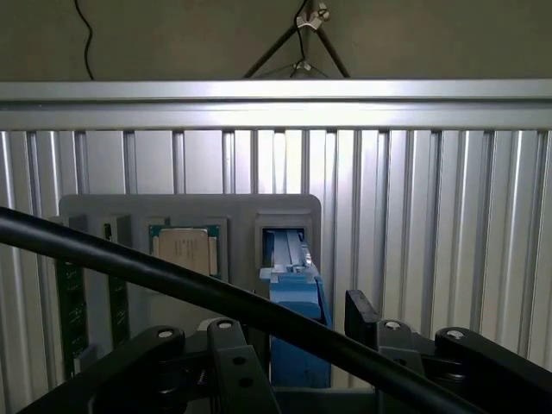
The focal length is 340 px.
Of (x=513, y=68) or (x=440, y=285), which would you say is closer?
(x=440, y=285)

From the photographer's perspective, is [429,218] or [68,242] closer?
[68,242]

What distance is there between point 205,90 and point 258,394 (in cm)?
23.8

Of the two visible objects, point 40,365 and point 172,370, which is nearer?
point 172,370

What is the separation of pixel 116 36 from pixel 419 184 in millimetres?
1173

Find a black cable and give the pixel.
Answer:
(172, 276)

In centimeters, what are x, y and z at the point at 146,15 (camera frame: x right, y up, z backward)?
(-41.9, 63.1, -108.8)

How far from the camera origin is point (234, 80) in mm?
261

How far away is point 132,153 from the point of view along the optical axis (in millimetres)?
269

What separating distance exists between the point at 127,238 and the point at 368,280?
0.633 ft

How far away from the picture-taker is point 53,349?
0.288 m

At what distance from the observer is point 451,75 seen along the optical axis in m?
1.107

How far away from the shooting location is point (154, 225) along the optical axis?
256 millimetres

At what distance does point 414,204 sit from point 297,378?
19.9cm

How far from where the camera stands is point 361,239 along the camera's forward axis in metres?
0.269

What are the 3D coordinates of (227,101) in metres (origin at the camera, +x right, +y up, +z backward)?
(-0.038, 0.085, -0.265)

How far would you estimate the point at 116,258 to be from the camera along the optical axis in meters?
0.069

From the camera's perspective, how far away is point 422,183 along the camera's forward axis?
0.265 meters
